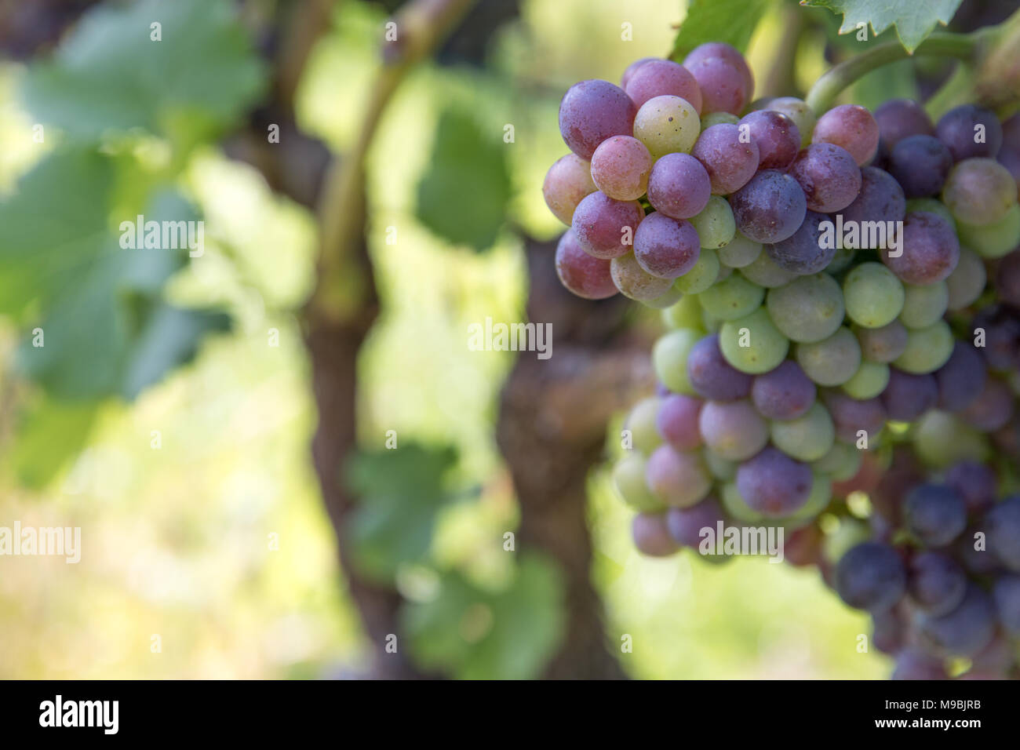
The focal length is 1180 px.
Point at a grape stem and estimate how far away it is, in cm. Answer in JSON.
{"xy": [893, 55], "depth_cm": 23.6}
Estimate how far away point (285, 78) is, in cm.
63.7
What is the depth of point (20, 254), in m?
0.53
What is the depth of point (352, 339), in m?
0.69
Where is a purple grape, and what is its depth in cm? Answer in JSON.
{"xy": [595, 115], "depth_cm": 21.8}
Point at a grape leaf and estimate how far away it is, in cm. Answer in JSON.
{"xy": [489, 624], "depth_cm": 64.6}
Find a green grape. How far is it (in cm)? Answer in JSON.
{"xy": [806, 307], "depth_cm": 23.8}
